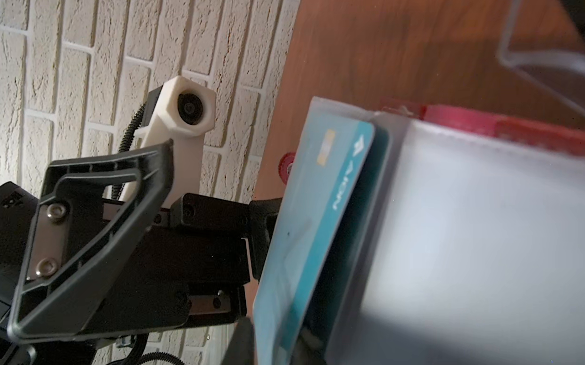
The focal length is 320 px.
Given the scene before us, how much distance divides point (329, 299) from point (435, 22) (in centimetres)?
11.0

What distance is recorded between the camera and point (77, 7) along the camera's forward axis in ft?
1.448

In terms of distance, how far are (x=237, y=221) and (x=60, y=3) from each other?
480 millimetres

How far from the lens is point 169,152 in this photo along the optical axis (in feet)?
0.332

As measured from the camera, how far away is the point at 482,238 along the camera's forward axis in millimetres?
66

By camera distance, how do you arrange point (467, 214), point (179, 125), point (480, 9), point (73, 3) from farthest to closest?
point (73, 3)
point (179, 125)
point (480, 9)
point (467, 214)

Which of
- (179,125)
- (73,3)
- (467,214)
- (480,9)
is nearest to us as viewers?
(467,214)

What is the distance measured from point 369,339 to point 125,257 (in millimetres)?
82

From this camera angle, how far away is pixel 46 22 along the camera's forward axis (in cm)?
43.9

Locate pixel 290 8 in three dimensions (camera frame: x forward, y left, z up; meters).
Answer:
(0.507, 0.004, 0.272)

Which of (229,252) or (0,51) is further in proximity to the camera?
(0,51)

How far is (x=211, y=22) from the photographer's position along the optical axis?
48.8 cm

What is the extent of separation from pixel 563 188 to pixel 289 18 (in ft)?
1.726

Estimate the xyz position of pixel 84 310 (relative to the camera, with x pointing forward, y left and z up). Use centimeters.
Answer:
(11.5, 7.6, -4.3)

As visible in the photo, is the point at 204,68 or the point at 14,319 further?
the point at 204,68

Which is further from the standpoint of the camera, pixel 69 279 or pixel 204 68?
pixel 204 68

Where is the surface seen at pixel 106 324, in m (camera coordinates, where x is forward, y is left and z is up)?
(0.134, 0.079, -0.056)

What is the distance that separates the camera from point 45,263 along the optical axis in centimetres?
11.7

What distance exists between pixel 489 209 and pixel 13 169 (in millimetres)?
670

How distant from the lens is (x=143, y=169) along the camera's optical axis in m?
0.106

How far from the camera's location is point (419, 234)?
0.076 metres

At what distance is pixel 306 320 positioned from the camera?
92 mm

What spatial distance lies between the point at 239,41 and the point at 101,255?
470 millimetres
